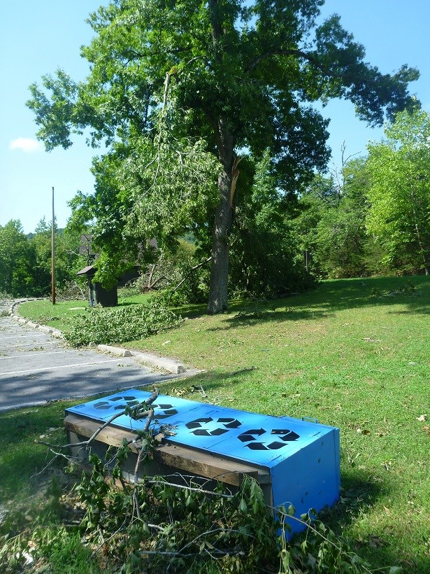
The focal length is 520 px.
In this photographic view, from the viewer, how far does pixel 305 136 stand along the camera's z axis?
60.0 ft

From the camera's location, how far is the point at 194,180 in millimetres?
12831

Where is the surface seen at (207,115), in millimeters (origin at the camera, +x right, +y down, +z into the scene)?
(-243, -5398, 16261)

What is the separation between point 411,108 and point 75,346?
13227mm

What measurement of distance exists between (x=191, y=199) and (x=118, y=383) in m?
5.97

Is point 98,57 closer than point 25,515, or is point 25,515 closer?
point 25,515

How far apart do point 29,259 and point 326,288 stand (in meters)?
12.7

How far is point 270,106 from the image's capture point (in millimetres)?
16818

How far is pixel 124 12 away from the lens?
16086 millimetres

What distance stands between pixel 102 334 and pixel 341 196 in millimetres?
43569

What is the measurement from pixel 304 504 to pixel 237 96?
42.3ft

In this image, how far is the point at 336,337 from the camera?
33.0 ft

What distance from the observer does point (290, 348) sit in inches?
378

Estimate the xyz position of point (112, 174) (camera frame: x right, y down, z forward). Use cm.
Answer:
(-339, -373, 1710)

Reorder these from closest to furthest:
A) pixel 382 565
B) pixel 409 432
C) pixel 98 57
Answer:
pixel 382 565 → pixel 409 432 → pixel 98 57

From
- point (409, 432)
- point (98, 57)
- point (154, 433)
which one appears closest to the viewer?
point (154, 433)

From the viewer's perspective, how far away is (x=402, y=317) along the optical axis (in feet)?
39.0

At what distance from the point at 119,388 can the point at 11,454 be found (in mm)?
2787

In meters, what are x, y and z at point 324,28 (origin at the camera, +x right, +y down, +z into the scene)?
(3.49, -8.27, 16.50)

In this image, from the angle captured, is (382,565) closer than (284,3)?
Yes

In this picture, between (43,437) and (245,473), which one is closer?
(245,473)

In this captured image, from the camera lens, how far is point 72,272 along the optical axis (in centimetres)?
3548

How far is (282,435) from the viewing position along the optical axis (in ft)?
11.9
